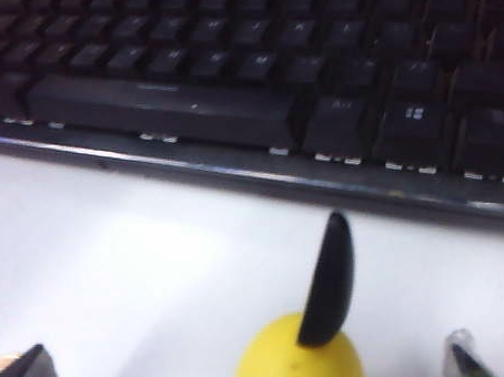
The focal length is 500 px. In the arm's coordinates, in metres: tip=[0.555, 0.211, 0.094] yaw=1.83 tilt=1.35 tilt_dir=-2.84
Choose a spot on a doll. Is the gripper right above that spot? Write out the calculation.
Doll: at (299, 372)
Spot straight below the gripper: (256, 367)
Gap right in the picture: about 0.009 m
Gap up in the picture: about -0.001 m
Picture right, in the arm's axes = (cos(yaw), sin(yaw)) = (cos(1.83), sin(1.83)) = (-0.256, 0.967)
Picture up, in the arm's axes = (-sin(yaw), cos(yaw)) = (-0.967, -0.256)
Move = gap right * picture right + gap up * picture up = 0.009 * (-0.256, 0.967) + (-0.001) * (-0.967, -0.256) = (-0.001, 0.009) m
Goal = tip + move = (0.555, 0.211) + (-0.001, 0.009) = (0.554, 0.220) m
Length of the move = sqrt((-0.001)^2 + 0.009^2) = 0.009 m
Lined up (within 0.02 m)? 0.009 < 0.02, so yes
